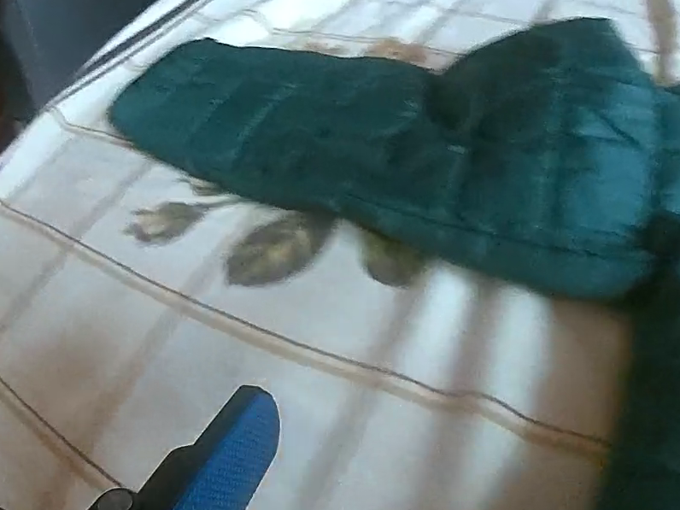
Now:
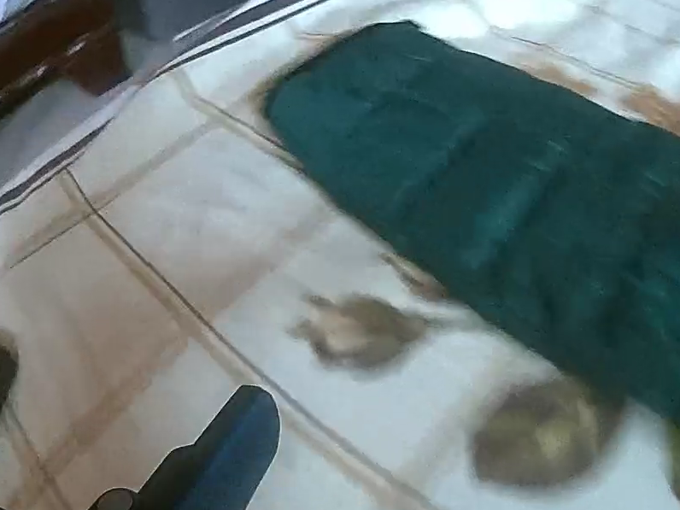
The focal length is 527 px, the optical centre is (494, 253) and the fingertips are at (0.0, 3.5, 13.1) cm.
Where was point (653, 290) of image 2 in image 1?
[338, 144]
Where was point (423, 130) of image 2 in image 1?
[200, 97]
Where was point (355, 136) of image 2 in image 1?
[160, 114]
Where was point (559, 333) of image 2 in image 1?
[270, 183]
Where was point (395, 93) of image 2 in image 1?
[186, 81]
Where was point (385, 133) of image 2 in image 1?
[178, 106]
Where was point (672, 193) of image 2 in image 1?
[365, 90]
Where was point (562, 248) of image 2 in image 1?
[277, 136]
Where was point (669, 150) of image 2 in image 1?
[374, 68]
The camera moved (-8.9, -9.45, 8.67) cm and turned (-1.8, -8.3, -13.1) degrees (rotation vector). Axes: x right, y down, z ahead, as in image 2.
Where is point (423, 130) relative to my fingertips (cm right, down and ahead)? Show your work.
In image 1: (200, 97)
Lens distortion: too large to triangulate
Depth by eye ≈ 24.0 cm
Right of the camera = (x − centre x) × depth ÷ focal length = (423 − 494) × 24.0 ÷ 527 = -3.2 cm
Down from the camera = (y − centre y) × depth ÷ focal length = (130 − 253) × 24.0 ÷ 527 = -5.6 cm
Offset = (right, down, depth) − fingertips = (-3.2, -5.6, 24.0) − (0.0, 3.5, 13.1) = (-3.2, -9.1, 10.9) cm
Between the fingers? no
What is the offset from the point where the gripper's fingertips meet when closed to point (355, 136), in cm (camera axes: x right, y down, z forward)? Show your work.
In image 1: (160, 114)
Lens distortion: too large to triangulate
Depth by eye ≈ 23.7 cm
Right of the camera ≈ -6.5 cm
Down from the camera ≈ -5.5 cm
Offset = (right, down, depth) − fingertips = (-6.5, -5.5, 23.7) − (0.0, 3.5, 13.1) = (-6.5, -9.0, 10.6) cm
Between the fingers? no
